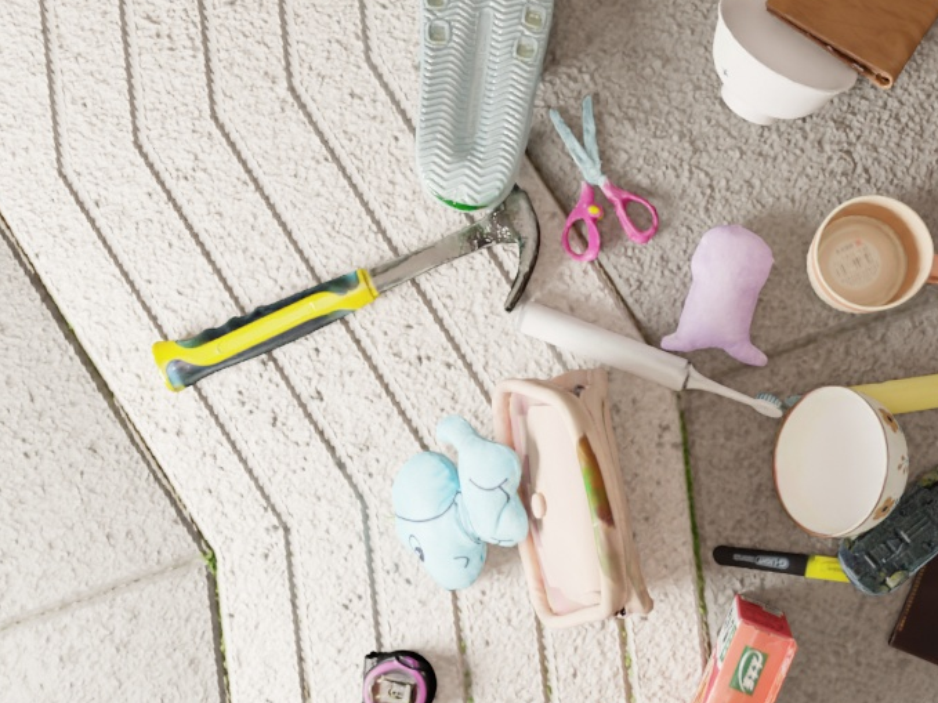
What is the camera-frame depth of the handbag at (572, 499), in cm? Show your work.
Edge pixels: (546, 380), (594, 621)
Real size across the line of sight ≈ 17.3 cm
Size in the image = sqrt((594 - 546)^2 + (621 - 380)^2) = 246 px
Focal length ≈ 1270 px
Depth = focal length * real size / size in the image = 1270 * 17.3 / 246 = 89.3 cm
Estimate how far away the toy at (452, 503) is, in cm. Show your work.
Edge pixels: (406, 547), (515, 453)
Real size across the line of sight ≈ 11.0 cm
Size in the image = sqrt((515 - 406)^2 + (547 - 453)^2) = 144 px
Depth = focal length * real size / size in the image = 1270 * 11.0 / 144 = 97.0 cm
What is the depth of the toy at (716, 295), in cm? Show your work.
Edge pixels: (737, 225), (738, 361)
Real size across the line of sight ≈ 10.6 cm
Size in the image = sqrt((738 - 737)^2 + (361 - 225)^2) = 136 px
Depth = focal length * real size / size in the image = 1270 * 10.6 / 136 = 99.0 cm
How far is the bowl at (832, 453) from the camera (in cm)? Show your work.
Edge pixels: (840, 386), (840, 538)
Real size across the line of sight ≈ 11.6 cm
Size in the image = 538 - 386 = 152 px
Depth = focal length * real size / size in the image = 1270 * 11.6 / 152 = 96.9 cm
